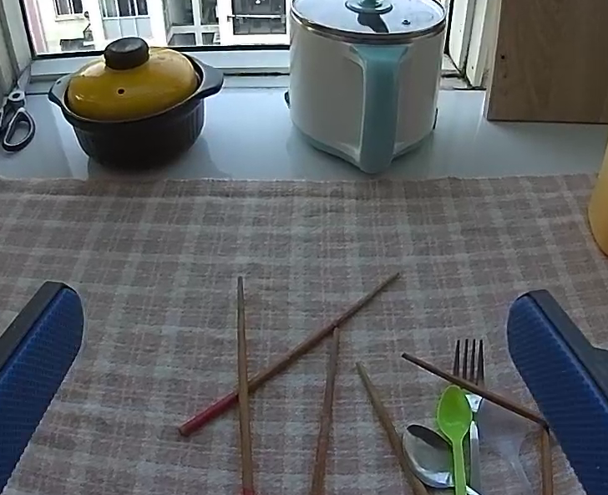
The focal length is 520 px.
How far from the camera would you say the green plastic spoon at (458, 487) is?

0.303 m.

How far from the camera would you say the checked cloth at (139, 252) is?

0.453 m.

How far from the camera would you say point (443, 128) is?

0.599 m.

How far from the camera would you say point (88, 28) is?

0.667 m.

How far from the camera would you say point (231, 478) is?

0.318 m.

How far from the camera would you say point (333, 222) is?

0.485 m.

